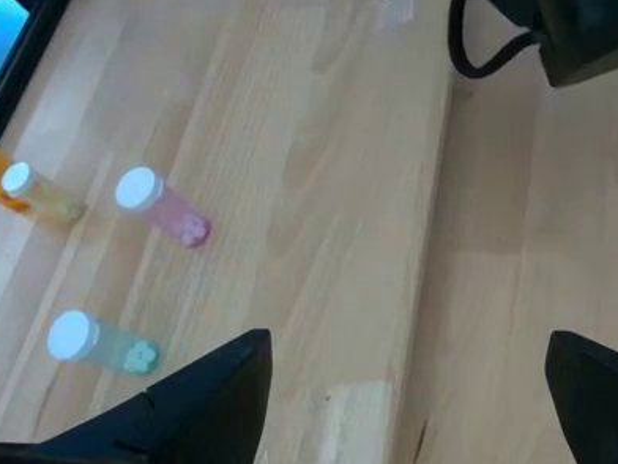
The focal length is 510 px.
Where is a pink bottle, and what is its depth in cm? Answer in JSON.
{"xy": [144, 196], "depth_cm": 29.1}
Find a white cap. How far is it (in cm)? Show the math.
Position in the image: (74, 333)
Endpoints: (62, 359), (85, 312)
Size in pixels = sqrt((85 - 62)^2 + (359 - 312)^2) = 52 px
Actual size ≈ 2.6 cm
Depth = focal length * actual size / size in pixels = 510 * 2.6 / 52 = 25.5 cm
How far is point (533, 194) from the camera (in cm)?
33.7
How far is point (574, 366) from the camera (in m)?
0.094
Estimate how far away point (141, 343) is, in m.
0.316
